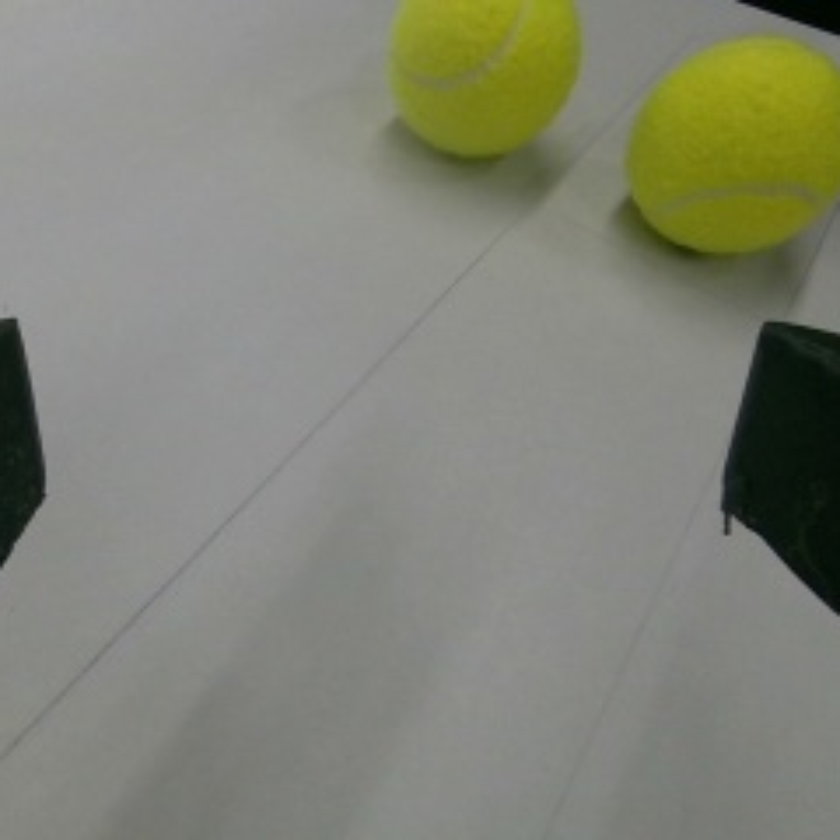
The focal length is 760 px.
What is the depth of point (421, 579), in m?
0.176
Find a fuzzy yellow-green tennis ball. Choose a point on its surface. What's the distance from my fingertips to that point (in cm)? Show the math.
Where the fingertips would meet: pixel (368, 387), depth ≈ 10.8 cm
Fuzzy yellow-green tennis ball: pixel (747, 141), depth ≈ 21.8 cm
Forward = object depth − fingertip depth = 21.8 − 10.8 = 11.0 cm
Right of the fingertips ≈ 11.4 cm
Down from the fingertips ≈ -7.6 cm
Straight-line distance = √(forward² + right² + down²) = √(11.0² + 11.4² + (-7.6)²) = 17.6 cm
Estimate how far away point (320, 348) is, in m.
0.218
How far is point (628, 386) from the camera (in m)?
0.222
